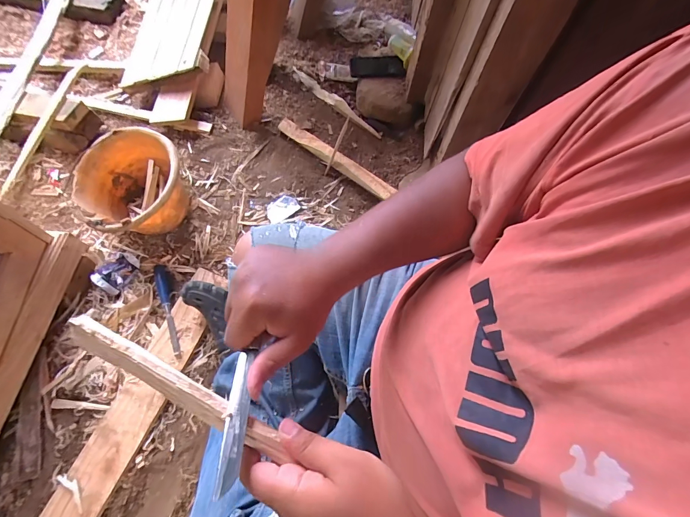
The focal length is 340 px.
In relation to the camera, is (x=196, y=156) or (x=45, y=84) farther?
(x=45, y=84)

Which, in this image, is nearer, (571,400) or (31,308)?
(571,400)

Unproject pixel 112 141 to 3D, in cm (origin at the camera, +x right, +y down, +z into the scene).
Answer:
(-55.1, -27.7, 80.6)

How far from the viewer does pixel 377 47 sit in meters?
1.12

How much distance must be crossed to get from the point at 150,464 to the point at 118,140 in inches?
28.30

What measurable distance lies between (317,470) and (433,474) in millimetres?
119

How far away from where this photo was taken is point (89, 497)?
62.7 cm

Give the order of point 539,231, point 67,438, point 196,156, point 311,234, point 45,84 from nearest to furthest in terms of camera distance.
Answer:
point 539,231 → point 311,234 → point 67,438 → point 196,156 → point 45,84

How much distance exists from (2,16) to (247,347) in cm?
168.4

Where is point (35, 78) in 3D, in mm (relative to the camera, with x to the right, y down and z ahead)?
(-965, -561, 1061)

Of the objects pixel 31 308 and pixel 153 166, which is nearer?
pixel 31 308

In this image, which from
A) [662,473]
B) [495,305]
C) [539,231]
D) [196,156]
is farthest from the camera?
[196,156]

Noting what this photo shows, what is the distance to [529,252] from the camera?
271mm

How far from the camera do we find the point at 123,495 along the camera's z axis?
644 mm

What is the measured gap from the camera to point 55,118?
887 mm

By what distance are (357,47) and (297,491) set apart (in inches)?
49.81

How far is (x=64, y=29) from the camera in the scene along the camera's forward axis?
116.7cm

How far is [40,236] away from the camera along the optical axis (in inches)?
27.75

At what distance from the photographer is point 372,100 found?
3.185 ft

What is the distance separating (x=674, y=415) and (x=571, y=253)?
103 mm

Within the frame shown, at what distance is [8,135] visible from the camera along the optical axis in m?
0.96

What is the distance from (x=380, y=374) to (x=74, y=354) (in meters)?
0.72

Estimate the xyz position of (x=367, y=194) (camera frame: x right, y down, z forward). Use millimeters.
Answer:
(60, -171, 910)
